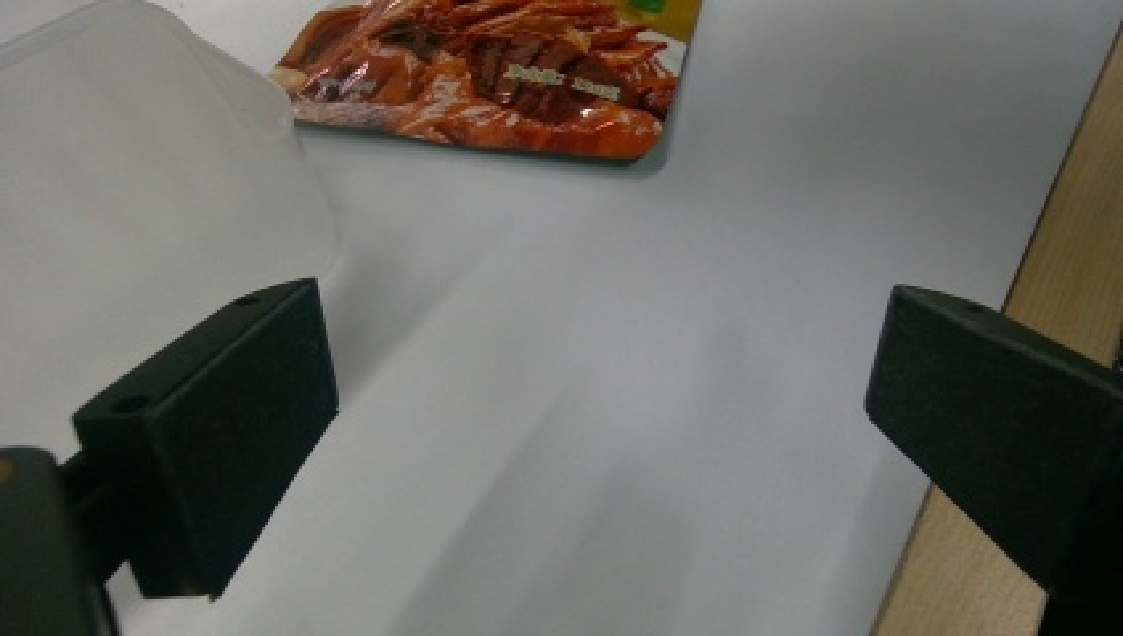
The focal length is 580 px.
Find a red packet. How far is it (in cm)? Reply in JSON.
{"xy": [488, 70], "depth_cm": 21.7}
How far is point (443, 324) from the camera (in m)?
0.168
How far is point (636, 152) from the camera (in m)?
0.195
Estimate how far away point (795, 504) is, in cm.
13.2
